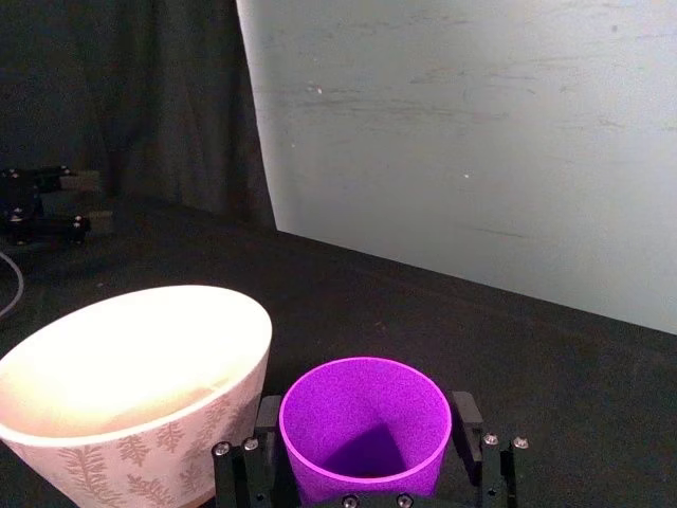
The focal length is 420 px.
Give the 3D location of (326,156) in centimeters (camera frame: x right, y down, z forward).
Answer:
(-2.4, -20.8, 87.6)

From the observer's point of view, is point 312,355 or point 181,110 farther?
point 181,110

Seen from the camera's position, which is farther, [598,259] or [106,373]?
[598,259]

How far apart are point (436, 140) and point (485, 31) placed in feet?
0.577

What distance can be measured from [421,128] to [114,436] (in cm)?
67.8

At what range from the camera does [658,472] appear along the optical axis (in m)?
0.224

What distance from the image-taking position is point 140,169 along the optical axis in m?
0.861

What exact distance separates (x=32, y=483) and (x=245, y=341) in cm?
13.7

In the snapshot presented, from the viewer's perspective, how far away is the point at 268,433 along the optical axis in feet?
0.460

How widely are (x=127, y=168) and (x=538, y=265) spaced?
2.623ft

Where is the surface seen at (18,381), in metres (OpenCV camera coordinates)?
(-0.158, 0.063, 0.204)

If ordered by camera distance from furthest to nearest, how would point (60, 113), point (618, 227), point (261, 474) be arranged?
1. point (60, 113)
2. point (618, 227)
3. point (261, 474)

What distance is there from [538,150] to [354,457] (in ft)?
1.932

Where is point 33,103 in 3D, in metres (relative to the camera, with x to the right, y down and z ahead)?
(-0.527, -0.263, 0.714)

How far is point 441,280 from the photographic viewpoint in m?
0.427

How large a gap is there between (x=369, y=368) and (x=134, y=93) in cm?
85.3

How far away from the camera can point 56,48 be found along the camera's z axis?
0.713 metres

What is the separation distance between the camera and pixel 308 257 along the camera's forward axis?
0.500m

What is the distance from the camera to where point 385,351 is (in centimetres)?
33.4

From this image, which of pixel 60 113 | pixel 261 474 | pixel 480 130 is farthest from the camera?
pixel 60 113

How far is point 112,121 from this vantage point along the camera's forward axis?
31.53 inches

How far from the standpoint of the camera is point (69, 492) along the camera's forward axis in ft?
0.575

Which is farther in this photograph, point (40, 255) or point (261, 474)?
point (40, 255)
